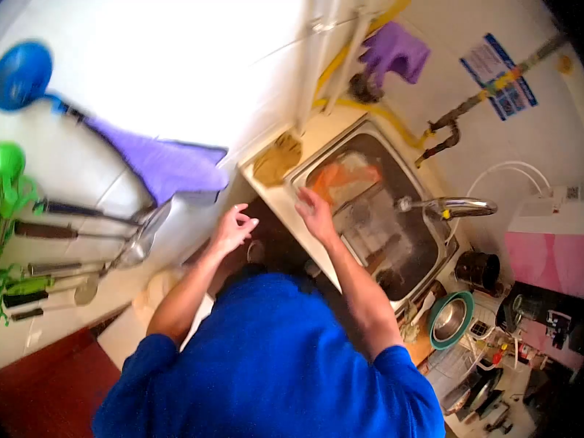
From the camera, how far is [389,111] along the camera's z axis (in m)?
0.693

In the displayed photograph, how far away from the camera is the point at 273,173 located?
27.88 inches

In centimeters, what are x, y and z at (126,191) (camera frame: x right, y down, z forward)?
(-30.5, -5.0, 32.8)

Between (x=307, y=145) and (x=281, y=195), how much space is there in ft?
0.634

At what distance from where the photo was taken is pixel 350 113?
725 millimetres

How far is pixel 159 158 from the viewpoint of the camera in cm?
24.0

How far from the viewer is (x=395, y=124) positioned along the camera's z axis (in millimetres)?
714

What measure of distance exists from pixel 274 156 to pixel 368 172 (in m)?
0.448

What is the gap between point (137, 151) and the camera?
0.643ft

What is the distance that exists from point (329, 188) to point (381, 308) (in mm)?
590

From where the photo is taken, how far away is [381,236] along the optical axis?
93.6cm

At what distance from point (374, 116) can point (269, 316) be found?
2.405ft

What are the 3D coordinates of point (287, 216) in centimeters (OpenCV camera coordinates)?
(-1.4, -0.9, 72.5)

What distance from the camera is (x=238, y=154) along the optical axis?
23.93 inches

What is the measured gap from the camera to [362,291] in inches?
16.99

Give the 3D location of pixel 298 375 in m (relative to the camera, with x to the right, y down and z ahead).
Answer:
(0.012, 0.191, 0.225)
